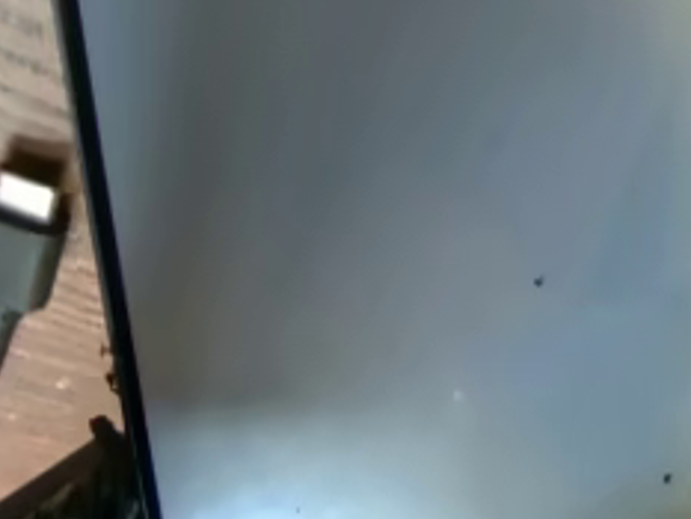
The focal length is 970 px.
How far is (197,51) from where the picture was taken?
0.255 ft

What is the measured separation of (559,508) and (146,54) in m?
0.05

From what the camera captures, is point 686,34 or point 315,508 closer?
point 686,34

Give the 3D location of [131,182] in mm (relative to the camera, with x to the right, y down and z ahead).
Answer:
(-17, -6, 83)

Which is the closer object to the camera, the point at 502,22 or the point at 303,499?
the point at 502,22

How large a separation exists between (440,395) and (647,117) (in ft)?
0.10

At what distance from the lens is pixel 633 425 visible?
0.08m

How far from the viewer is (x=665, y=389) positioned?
0.08 meters

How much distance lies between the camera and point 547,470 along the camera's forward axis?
88 mm

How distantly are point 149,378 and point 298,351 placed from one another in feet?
0.04

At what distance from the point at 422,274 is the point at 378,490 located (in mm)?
22

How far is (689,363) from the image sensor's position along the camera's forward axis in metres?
0.08

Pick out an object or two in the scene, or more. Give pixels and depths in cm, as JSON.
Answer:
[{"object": "phone", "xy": [523, 123], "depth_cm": 7.5}, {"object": "connector", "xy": [16, 241], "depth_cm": 14.6}]

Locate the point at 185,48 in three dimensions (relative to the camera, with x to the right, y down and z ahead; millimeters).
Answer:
(-12, -16, 78)

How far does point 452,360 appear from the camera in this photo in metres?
0.09

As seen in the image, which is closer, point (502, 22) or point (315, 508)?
point (502, 22)

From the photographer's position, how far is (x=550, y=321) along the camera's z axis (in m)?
0.08

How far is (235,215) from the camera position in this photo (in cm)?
8.3
